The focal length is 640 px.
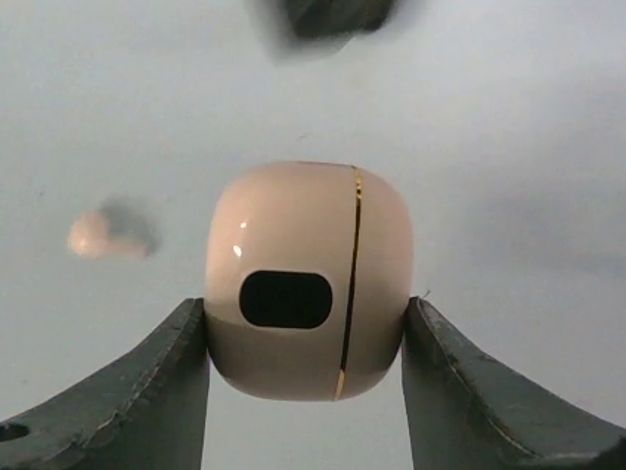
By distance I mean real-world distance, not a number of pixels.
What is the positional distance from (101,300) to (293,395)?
151 mm

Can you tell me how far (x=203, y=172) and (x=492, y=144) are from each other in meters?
0.14

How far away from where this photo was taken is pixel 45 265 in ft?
0.84

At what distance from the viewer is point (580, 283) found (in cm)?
34.2

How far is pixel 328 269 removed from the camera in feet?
0.42

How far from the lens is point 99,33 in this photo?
0.26 metres

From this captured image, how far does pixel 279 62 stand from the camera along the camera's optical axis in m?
0.28

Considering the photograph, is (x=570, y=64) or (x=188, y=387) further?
(x=570, y=64)

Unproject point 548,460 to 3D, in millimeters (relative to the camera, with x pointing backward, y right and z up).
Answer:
(-57, 21, -20)

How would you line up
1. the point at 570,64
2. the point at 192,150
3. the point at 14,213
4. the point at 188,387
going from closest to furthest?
the point at 188,387, the point at 14,213, the point at 192,150, the point at 570,64

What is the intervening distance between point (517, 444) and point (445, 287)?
0.25m

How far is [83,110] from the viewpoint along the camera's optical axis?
259mm

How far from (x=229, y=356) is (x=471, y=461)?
6.5cm

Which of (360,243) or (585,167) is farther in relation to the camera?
(585,167)

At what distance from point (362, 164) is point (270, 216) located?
0.18 meters

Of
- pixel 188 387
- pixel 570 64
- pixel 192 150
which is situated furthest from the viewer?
pixel 570 64

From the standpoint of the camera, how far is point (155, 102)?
0.877 feet

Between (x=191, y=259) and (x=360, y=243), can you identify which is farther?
(x=191, y=259)

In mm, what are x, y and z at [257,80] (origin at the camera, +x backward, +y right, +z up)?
(-280, -25, 68)

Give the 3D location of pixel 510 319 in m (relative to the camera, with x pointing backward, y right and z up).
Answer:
(-0.329, 0.102, -0.044)

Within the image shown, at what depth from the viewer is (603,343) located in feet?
1.14

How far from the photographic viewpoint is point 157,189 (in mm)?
270

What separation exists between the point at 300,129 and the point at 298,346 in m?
0.17
